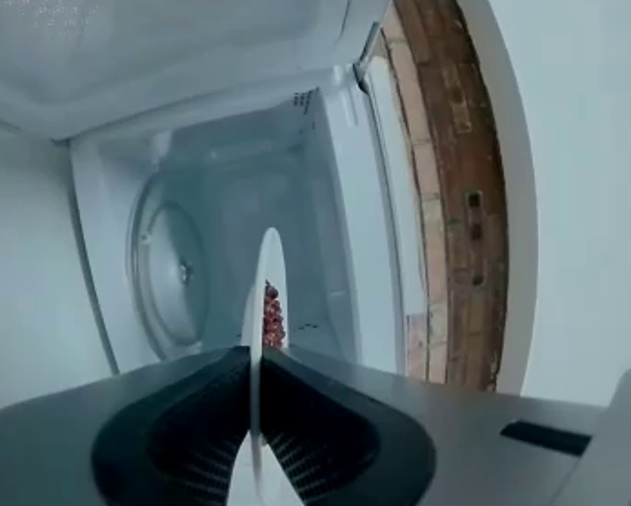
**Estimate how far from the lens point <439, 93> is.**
56.6 centimeters

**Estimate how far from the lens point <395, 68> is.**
54.5 centimeters

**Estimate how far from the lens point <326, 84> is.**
16.4 centimeters

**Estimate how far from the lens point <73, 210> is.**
17.2 centimeters

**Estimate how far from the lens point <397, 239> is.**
19.3 centimeters

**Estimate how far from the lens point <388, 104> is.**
17.5 centimeters

